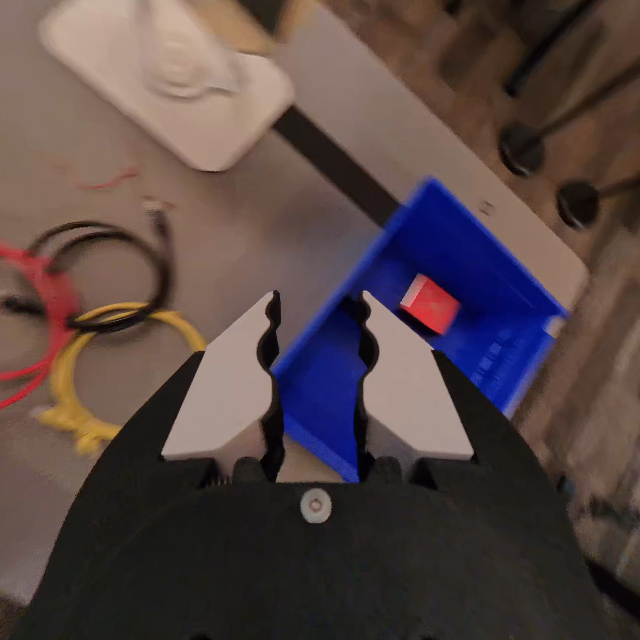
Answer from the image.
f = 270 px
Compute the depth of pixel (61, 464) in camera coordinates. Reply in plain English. Approximately 11.1 inches.
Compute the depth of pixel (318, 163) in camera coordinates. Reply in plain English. Approximately 13.8 inches.
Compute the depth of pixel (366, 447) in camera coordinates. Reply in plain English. Approximately 3.0 inches.
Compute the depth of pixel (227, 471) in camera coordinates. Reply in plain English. Approximately 2.6 inches.
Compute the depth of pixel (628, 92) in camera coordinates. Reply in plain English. Approximately 56.6 inches.
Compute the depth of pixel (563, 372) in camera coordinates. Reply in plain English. Approximately 50.3 inches.
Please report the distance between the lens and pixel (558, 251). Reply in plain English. It's roughly 16.7 inches from the lens.
